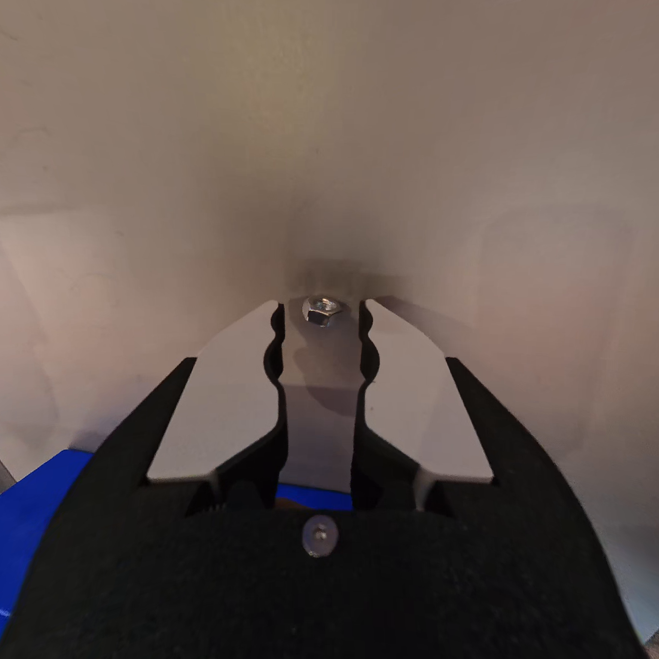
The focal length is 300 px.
**Question:** Can you tell if the spot at pixel (631, 582) is closer to the camera than the spot at pixel (210, 322)? Write 1 for yes and 0 for no.
**Answer:** 0

**Question:** How far from the camera would you say the spot at pixel (283, 445) is? A rough figure will do.
**Answer:** 3 inches or so.

**Question:** Which has the lower depth value, the spot at pixel (136, 279) or the spot at pixel (640, 355)?
**Answer:** That's the spot at pixel (640, 355).

**Question:** does the spot at pixel (511, 392) sit further than 12 inches away from the lens
Write 1 for yes and 0 for no.
**Answer:** 0

**Question:** What is the depth value of the spot at pixel (331, 35)? A rough figure will do.
**Answer:** The spot at pixel (331, 35) sits about 4 inches away.

**Question:** How far apart, point to point, are the spot at pixel (511, 392) and the spot at pixel (331, 35)? A rough figure will do.
**Answer:** About 7 inches apart.

